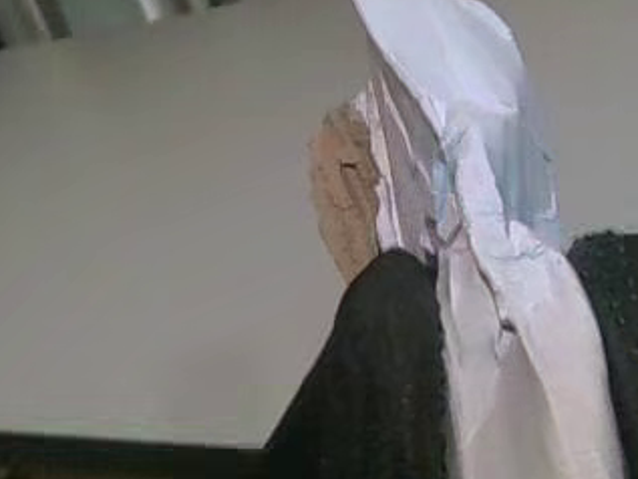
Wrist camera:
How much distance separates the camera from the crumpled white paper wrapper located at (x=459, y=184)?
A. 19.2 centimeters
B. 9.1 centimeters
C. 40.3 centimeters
B.
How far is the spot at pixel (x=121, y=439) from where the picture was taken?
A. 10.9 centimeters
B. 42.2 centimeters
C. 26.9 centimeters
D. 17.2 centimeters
C.
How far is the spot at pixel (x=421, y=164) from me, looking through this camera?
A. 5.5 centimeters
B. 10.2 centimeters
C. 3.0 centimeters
B.
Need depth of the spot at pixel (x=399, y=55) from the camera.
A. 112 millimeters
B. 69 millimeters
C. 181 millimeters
A.
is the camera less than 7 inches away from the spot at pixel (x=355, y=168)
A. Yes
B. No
A.
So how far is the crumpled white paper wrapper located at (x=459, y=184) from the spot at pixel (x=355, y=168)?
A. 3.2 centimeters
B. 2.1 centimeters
A.
